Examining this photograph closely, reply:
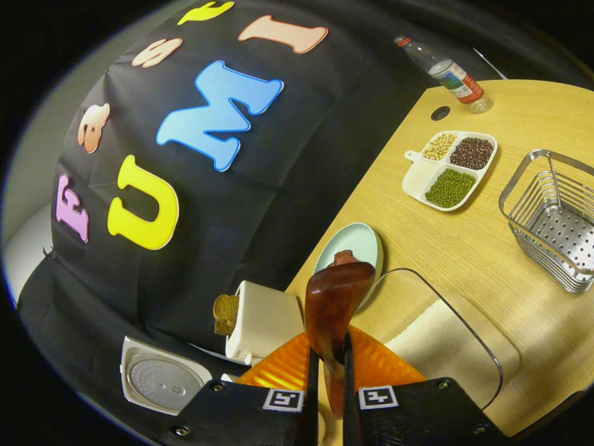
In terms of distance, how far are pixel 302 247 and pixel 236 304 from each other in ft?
1.16

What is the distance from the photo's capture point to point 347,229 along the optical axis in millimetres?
480

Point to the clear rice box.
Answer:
(447, 339)

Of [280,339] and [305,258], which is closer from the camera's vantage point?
[280,339]

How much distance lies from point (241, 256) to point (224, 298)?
0.954ft

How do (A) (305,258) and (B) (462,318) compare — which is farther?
(A) (305,258)

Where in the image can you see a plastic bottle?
[447,74]

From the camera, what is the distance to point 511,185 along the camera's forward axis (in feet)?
0.55

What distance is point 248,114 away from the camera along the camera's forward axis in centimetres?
57.0

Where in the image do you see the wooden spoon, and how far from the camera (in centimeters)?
[334,298], 8.3 centimeters

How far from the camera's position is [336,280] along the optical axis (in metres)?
0.08

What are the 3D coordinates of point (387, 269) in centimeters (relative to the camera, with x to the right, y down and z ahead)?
(14.9, 8.8, 33.7)

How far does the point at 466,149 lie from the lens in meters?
0.25

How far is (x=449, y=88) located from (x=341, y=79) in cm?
39.1

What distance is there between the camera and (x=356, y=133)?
1.965ft

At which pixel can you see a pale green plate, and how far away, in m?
(358, 242), 0.446 m

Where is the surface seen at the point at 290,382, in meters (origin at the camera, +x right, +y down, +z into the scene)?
(-0.006, 0.078, 0.072)

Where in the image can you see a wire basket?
(564, 218)

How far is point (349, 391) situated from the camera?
0.208 ft

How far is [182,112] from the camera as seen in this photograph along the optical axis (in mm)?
550

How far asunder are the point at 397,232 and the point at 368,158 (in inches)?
14.69

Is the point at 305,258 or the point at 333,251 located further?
the point at 305,258

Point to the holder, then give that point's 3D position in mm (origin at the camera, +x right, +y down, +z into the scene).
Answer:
[263, 323], at (-74, 230, 408)
